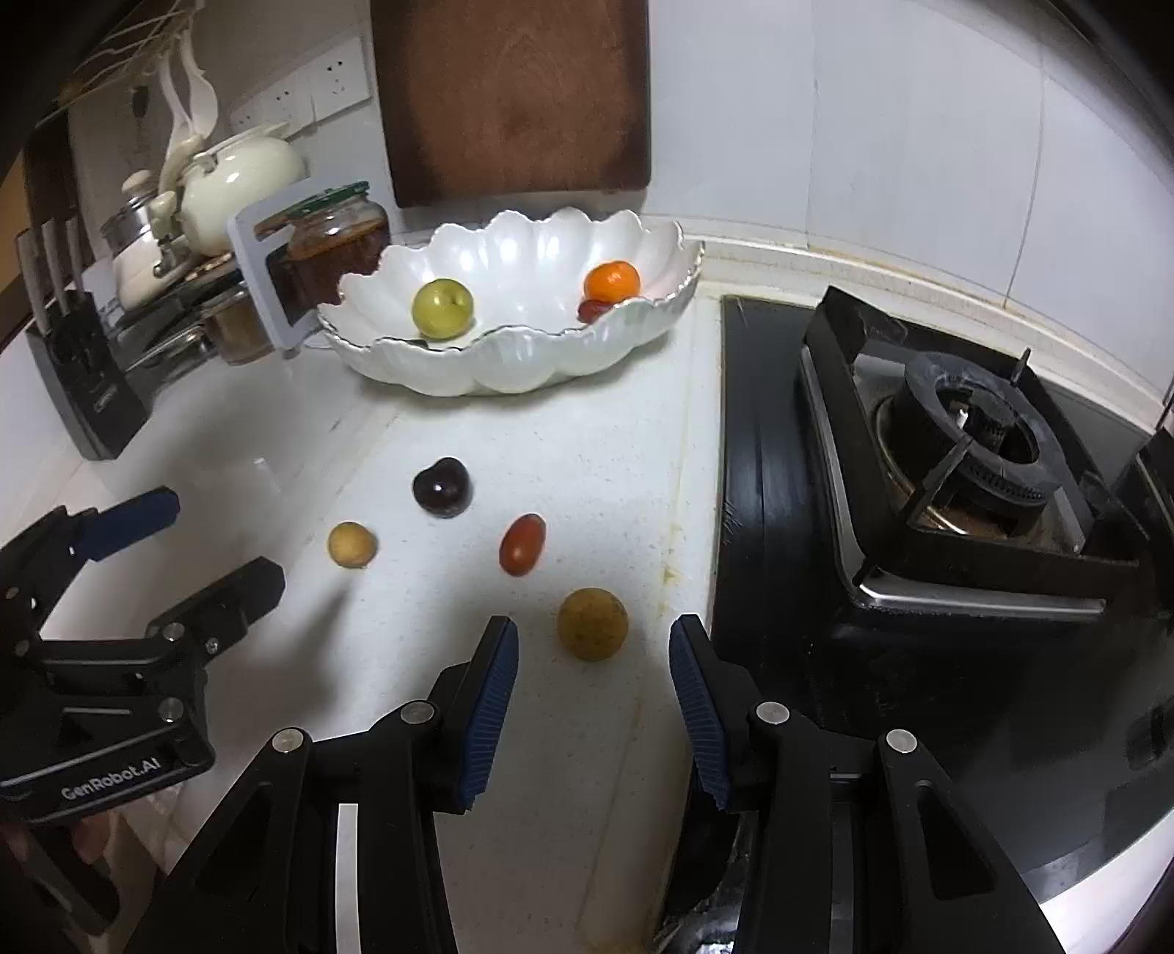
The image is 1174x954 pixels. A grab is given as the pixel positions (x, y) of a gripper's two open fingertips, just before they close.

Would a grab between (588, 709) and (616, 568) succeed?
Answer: Yes

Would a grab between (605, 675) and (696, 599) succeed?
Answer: No

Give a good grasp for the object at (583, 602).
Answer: [[531, 641], [652, 623]]

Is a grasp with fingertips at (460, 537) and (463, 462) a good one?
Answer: No

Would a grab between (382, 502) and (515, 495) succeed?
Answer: Yes

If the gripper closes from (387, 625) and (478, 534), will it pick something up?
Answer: No

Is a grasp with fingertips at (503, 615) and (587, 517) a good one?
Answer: No

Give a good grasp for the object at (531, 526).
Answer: [[489, 539], [566, 562]]

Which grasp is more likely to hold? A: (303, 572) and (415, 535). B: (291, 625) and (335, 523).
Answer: A

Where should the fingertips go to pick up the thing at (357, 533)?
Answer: [[345, 588], [367, 523]]

